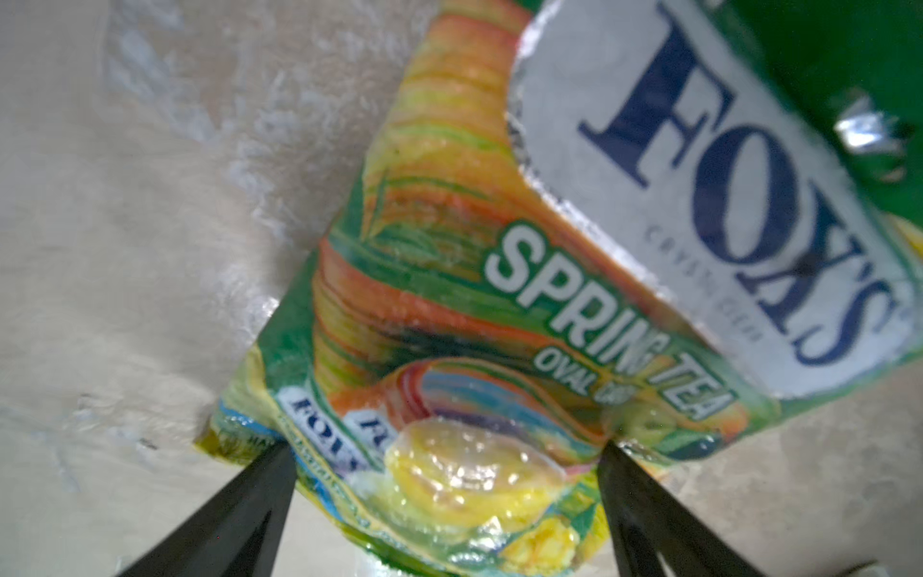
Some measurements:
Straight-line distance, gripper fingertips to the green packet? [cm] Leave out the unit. 4.5
